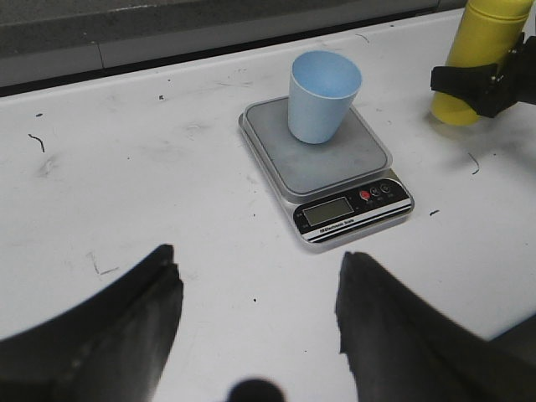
Q1. Holding the scale near (337, 188) in place, would the gripper need a rightward shift to come in line with it?
Options: Yes | No
A1. Yes

Q2. is the cup right of the gripper?
Options: Yes | No
A2. Yes

Q3. Which way does the cup have to go in the picture to reach the scale near (337, 188)? Up or down?
Options: up | down
A3. down

Q4. Moving the gripper 700 millimeters ahead, are its fingertips left short of the scale near (337, 188)?
Options: Yes | No
A4. No

Q5. Is 800 millimeters of forward travel enough to carry the fingertips beyond the point where they line up with the cup?
Options: Yes | No
A5. Yes

